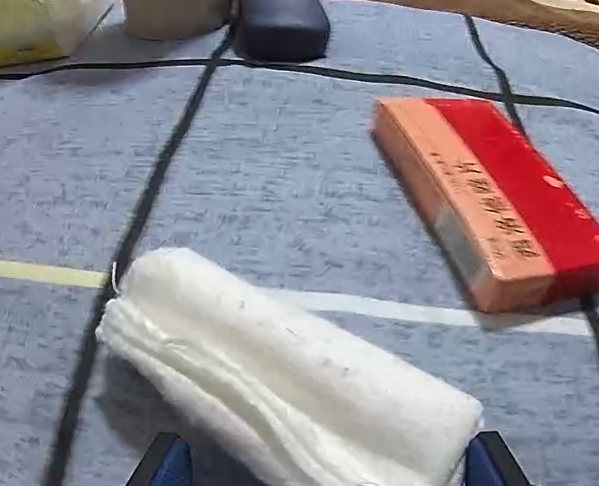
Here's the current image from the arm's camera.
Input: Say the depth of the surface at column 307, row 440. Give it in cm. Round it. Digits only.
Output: 10
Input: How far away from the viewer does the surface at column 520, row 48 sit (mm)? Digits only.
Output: 320
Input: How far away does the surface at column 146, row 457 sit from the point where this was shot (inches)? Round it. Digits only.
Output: 4
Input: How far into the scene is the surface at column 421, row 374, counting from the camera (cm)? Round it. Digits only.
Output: 12
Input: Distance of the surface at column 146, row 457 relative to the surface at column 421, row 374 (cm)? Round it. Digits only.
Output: 7
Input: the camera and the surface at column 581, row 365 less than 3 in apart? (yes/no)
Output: No
